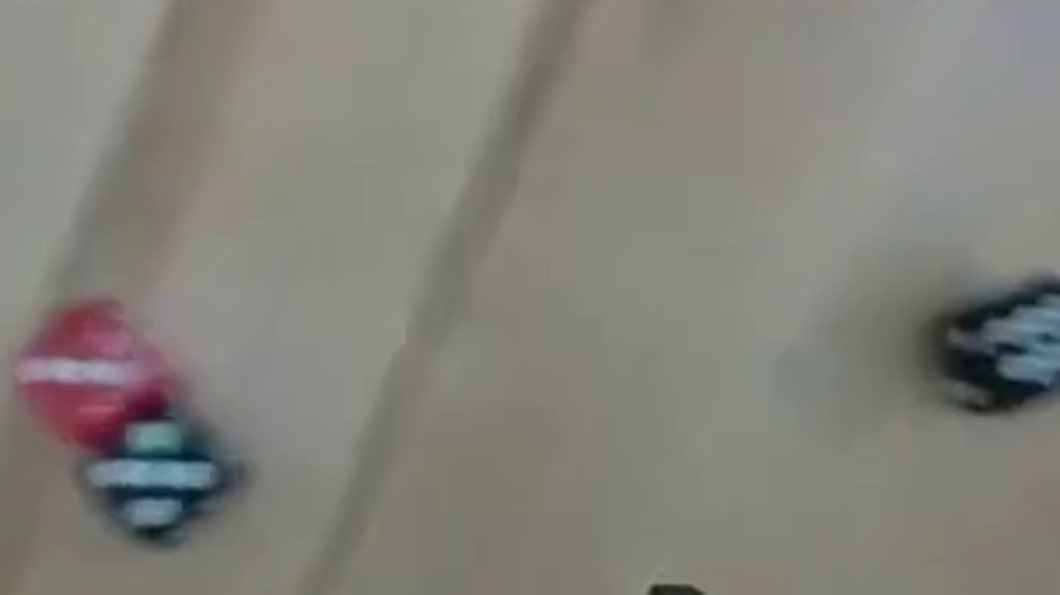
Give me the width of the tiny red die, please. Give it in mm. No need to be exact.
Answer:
To fit around the tiny red die, the fingers should spread 15 millimetres.
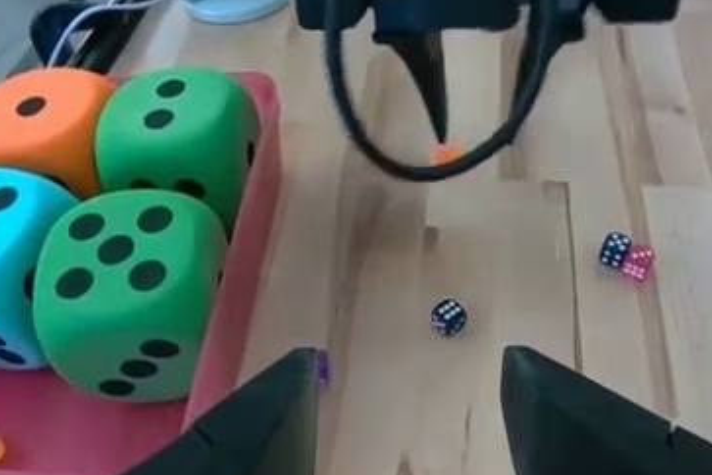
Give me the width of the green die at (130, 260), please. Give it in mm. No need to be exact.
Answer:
To fit around the green die at (130, 260), the fingers should spread 81 millimetres.
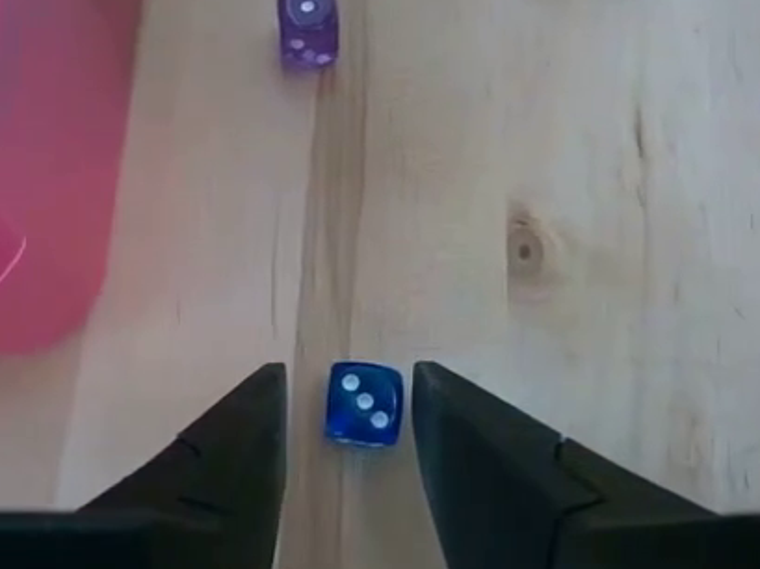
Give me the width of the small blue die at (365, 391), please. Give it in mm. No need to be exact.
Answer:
To fit around the small blue die at (365, 391), the fingers should spread 14 millimetres.
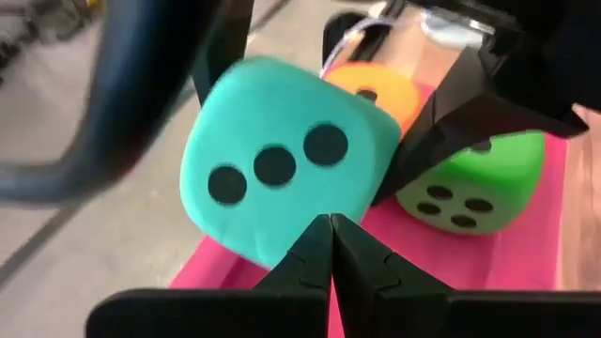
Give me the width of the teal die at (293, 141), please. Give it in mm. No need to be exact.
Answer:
To fit around the teal die at (293, 141), the fingers should spread 76 millimetres.
